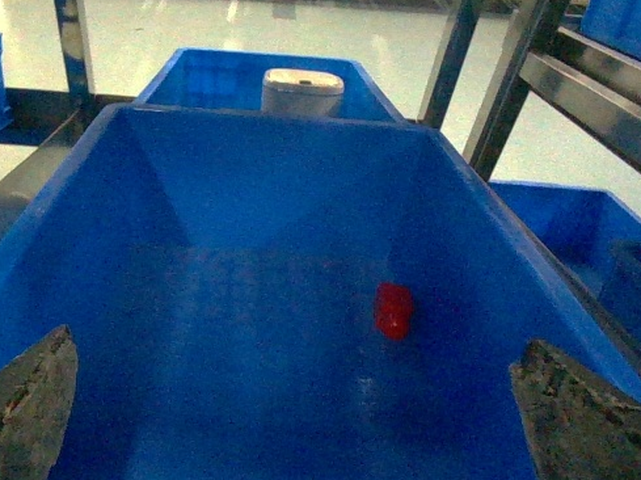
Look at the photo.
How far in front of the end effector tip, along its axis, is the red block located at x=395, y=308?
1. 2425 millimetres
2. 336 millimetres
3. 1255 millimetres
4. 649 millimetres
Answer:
2.
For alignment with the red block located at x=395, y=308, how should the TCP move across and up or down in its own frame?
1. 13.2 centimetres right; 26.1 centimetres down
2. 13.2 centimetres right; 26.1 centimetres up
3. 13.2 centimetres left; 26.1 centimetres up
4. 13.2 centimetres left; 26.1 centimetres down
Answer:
1.
